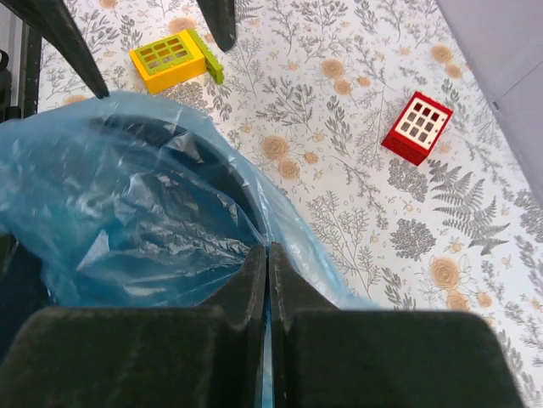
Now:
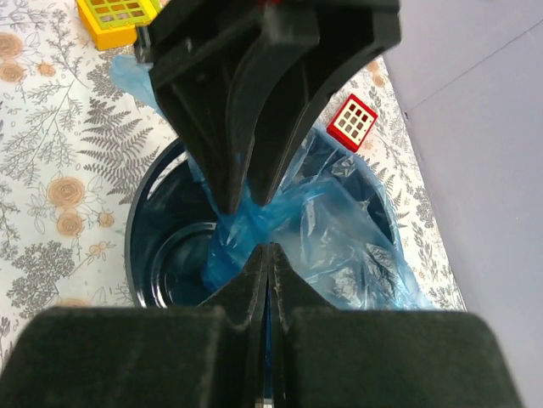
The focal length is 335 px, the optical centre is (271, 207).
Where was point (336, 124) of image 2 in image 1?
[398, 129]
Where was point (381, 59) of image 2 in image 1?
[455, 45]
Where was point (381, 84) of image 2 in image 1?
[457, 75]
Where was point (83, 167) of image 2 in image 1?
hidden
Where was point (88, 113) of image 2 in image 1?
hidden
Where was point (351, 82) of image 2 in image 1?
[418, 78]
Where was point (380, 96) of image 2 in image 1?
[457, 88]
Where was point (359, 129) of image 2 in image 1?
[428, 131]
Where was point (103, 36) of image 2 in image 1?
[152, 81]
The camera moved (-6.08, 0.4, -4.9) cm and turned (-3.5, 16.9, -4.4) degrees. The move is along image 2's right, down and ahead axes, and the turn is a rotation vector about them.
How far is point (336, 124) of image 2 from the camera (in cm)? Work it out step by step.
In image 1: (398, 129)
Lens distortion: small
Corrected for the turn = (398, 129) rotated by (3.5, -16.9, 4.4) degrees = (301, 119)
Disparity in x = 301 - 336 = -35 px
Pixels from centre = 301 - 271 = 30 px
Depth = (focal length * move right - pixels from centre * move ahead) / disparity = (335 * (-6.08) - 30 * (-4.9)) / (-35) = (-2036.8 - (-147)) / (-35) = -1889.8 / (-35) = 54.0 cm
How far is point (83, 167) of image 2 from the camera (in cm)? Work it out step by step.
In image 1: hidden, so can't triangulate
Depth ≈ 42.0 cm
